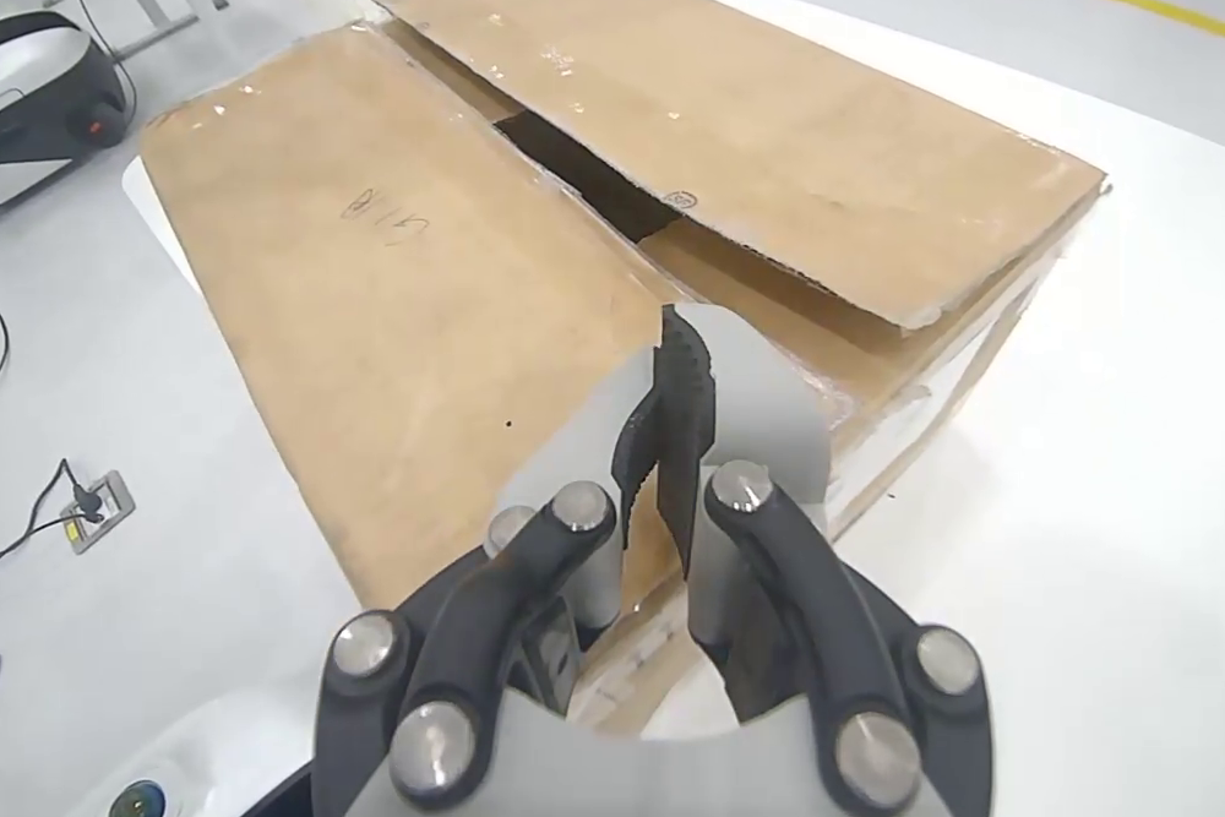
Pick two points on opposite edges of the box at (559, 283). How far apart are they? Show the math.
Real size ≈ 23.8 cm
Opposite edges: (266, 422), (947, 102)
Size in pixels = √((947 - 266)² + (422 - 102)²) = 752 px
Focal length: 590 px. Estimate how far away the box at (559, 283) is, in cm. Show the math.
Depth = focal length · real size / size in pixels = 590 · 23.8 / 752 = 18.7 cm
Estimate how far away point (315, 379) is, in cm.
16.6
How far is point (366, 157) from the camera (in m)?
0.22
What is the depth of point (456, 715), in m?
0.06
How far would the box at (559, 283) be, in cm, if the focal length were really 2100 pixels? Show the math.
Depth = focal length · real size / size in pixels = 2100 · 23.8 / 752 = 66.5 cm
